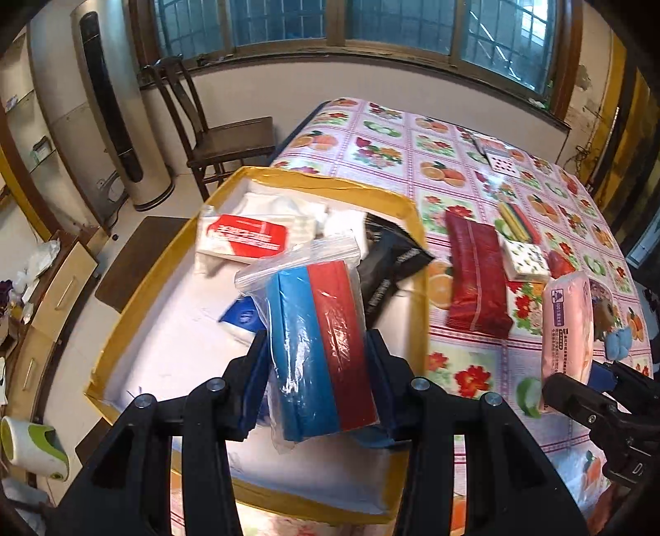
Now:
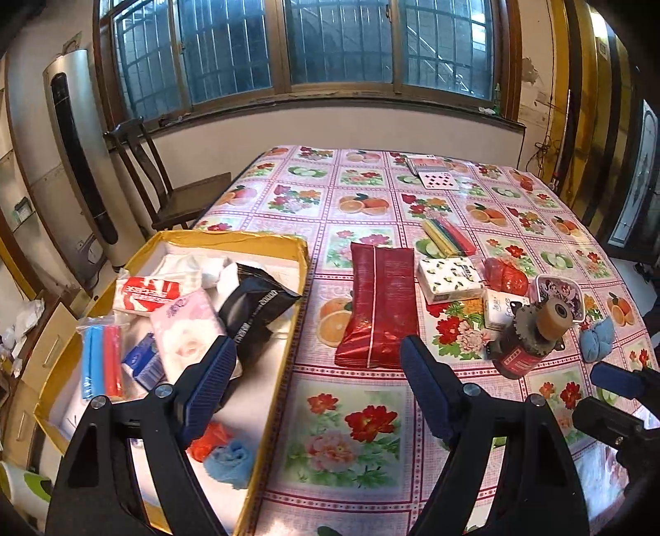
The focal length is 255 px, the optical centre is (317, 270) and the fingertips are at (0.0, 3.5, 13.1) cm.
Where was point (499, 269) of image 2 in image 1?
[560, 262]
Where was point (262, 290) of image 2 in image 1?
[402, 247]
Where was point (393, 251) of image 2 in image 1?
[481, 226]
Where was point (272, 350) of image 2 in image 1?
[392, 307]
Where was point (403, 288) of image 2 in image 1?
[493, 262]
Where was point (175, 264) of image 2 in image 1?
[268, 204]
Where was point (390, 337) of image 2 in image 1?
[492, 306]
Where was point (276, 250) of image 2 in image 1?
[380, 205]
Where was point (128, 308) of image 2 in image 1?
[218, 251]
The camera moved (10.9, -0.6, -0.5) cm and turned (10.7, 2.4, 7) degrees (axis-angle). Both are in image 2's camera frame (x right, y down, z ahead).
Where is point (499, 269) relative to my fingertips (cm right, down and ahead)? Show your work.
In image 1: (560, 262)
Lens distortion: too large to triangulate
Depth by eye ≈ 25.4 cm
Right of the camera ≈ 22.4 cm
Down from the camera ≈ -0.2 cm
Offset = (right, down, depth) − fingertips = (22.4, -0.2, 25.4) − (0.0, 3.5, 13.1) = (22.4, -3.7, 12.3) cm
Between the fingers? no
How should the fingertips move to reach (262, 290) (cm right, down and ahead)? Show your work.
In image 1: (402, 247)
Lens distortion: small
With the camera's turn undone = (402, 247) rotated by (-10.7, -2.4, -7) degrees = (390, 285)
Parallax in x = 390 − 262 = 128 px
Pixels from centre = 390 − 317 = 73 px
Depth = (focal length × move right − pixels from centre × move ahead) / parallax = (255 × 10.9 − 73 × (-0.5)) / 128 = (2779.5 − (-36.5)) / 128 = 2816 / 128 = 22.0 cm
Right of the camera = (x − centre x) × depth / focal length = (262 − 317) × 22.0 / 255 = -4.7 cm
Down from the camera = (y − centre y) × depth / focal length = (290 − 270) × 22.0 / 255 = 1.7 cm
Offset = (right, down, depth) − fingertips = (-4.7, 1.7, 22.0) − (0.0, 3.5, 13.1) = (-4.7, -1.8, 8.9) cm
Between the fingers? no
